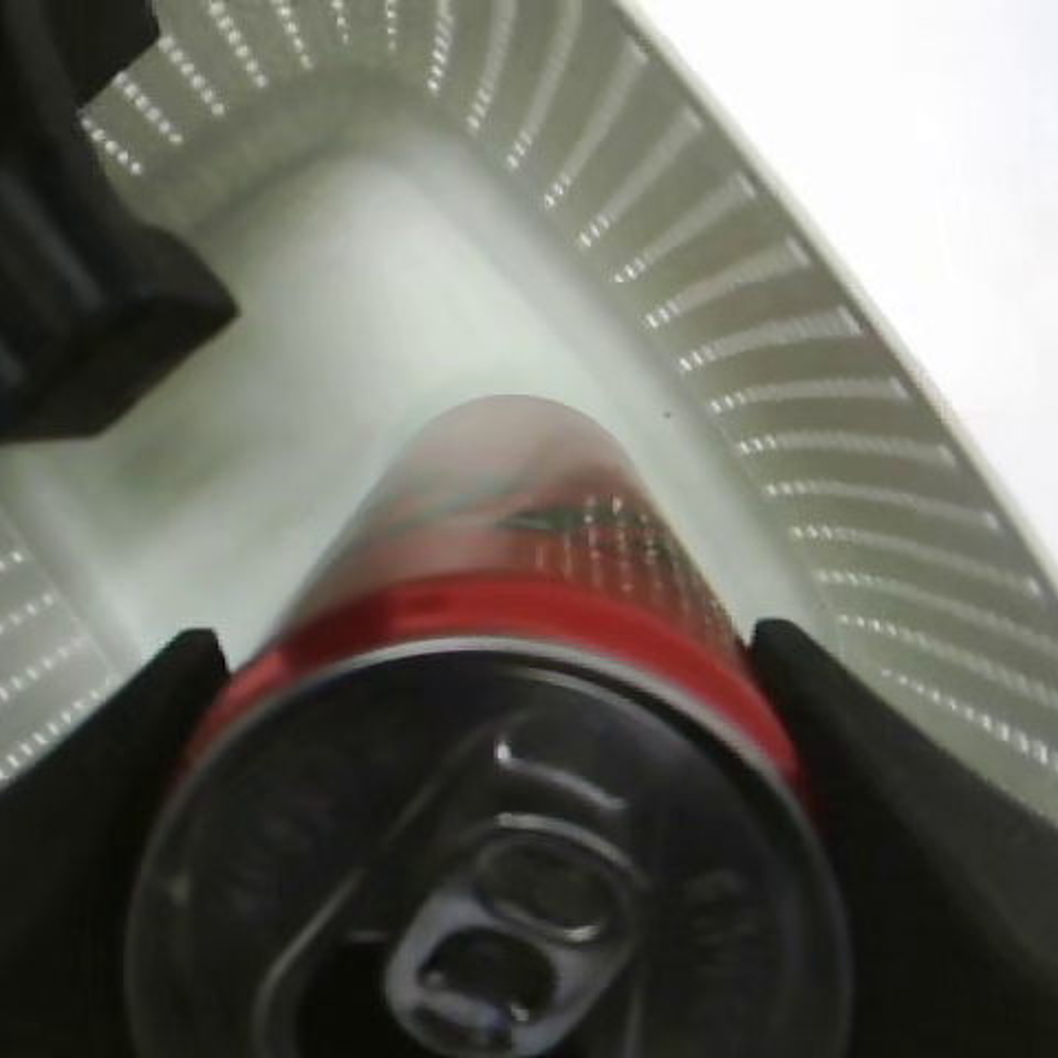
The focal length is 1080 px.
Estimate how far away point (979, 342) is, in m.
0.281
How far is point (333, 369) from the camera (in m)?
0.269
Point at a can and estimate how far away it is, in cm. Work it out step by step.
Location: (486, 816)
Edge pixels: (199, 727), (781, 727)
Apparent size = 781 − 199 = 582 px
Physical size ≈ 4.7 cm
Distance = focal length × physical size ÷ apparent size = 1080 × 4.7 ÷ 582 = 8.7 cm
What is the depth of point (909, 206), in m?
0.275
